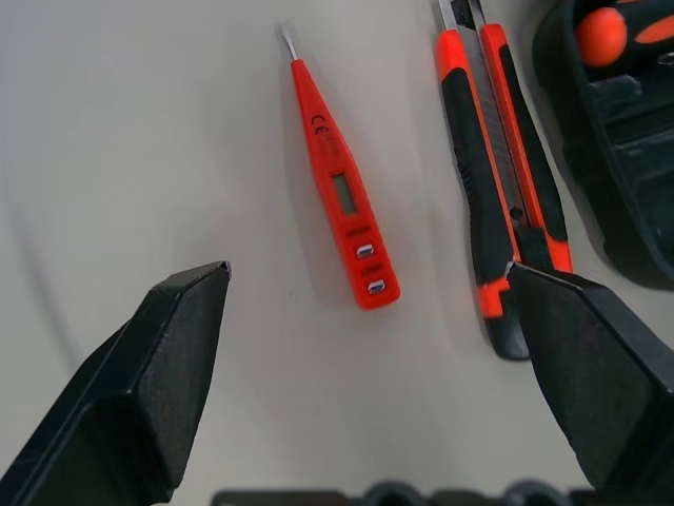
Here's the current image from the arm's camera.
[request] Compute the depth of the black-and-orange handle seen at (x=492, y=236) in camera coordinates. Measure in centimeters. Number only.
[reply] 16.4
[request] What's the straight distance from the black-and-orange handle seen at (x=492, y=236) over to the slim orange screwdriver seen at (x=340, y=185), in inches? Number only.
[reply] 2.5
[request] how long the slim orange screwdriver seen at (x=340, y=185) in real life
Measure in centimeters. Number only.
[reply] 12.5
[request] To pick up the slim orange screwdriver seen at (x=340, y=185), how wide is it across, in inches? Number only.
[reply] 0.7
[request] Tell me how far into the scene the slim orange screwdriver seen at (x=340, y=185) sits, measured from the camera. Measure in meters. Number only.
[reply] 0.162
